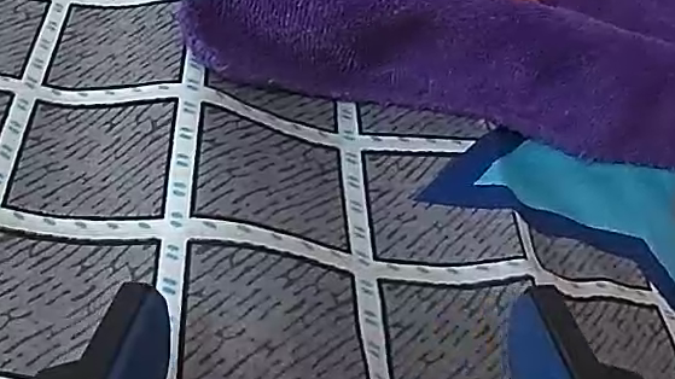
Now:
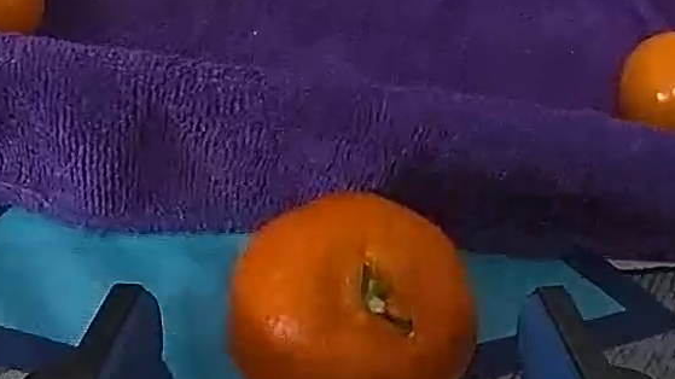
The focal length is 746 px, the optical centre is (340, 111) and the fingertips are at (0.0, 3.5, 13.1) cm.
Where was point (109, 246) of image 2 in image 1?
[593, 170]
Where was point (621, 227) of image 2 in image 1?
out of view
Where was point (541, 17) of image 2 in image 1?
out of view
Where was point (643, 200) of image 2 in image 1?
out of view
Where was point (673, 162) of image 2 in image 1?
out of view
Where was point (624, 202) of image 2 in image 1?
out of view
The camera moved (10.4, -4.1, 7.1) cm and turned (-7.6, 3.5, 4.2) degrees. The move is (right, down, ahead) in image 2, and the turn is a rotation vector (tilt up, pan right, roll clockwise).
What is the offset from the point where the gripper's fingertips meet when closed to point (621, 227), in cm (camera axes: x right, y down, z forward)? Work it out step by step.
In image 1: out of view, so can't triangulate
Depth ≈ 15.1 cm
Right of the camera ≈ 6.0 cm
Down from the camera ≈ 2.5 cm
From the fingertips = (right, down, depth) - fingertips = (6.0, 2.5, 15.1) - (0.0, 3.5, 13.1) = (6.0, -1.0, 2.0) cm
Between the fingers? no
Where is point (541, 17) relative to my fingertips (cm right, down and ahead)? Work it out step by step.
In image 1: out of view, so can't triangulate
Depth ≈ 20.4 cm
Right of the camera ≈ 5.7 cm
Down from the camera ≈ -2.7 cm
From the fingertips = (right, down, depth) - fingertips = (5.7, -2.7, 20.4) - (0.0, 3.5, 13.1) = (5.7, -6.2, 7.3) cm
Between the fingers? no
